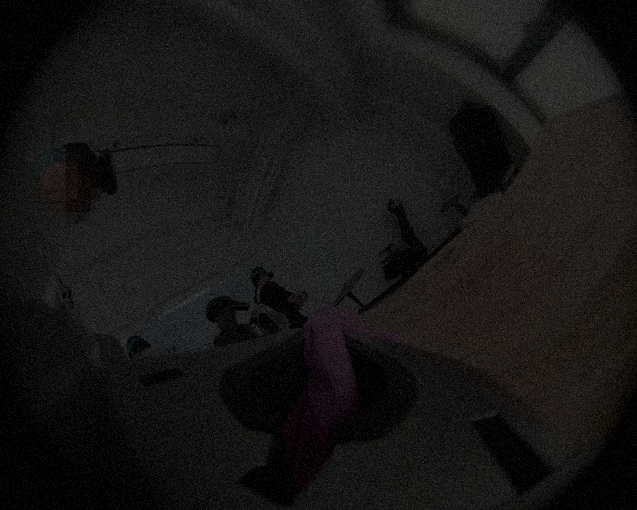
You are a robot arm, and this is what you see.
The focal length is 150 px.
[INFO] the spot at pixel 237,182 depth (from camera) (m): 1.9
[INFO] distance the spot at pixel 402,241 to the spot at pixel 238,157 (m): 2.8
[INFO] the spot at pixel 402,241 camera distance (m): 1.9
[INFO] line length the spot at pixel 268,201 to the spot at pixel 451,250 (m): 2.9
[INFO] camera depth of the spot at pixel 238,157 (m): 2.0
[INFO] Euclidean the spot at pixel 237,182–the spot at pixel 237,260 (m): 1.3
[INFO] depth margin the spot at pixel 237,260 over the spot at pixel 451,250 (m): 2.1
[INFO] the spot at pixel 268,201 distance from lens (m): 2.7
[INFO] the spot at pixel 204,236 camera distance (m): 2.3
